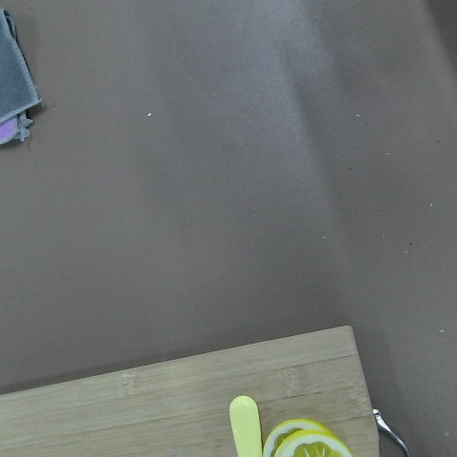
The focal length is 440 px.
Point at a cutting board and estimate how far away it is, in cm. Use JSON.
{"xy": [161, 409], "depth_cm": 35.5}
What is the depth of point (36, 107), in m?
0.423
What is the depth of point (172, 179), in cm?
38.8
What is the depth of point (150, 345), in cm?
37.9
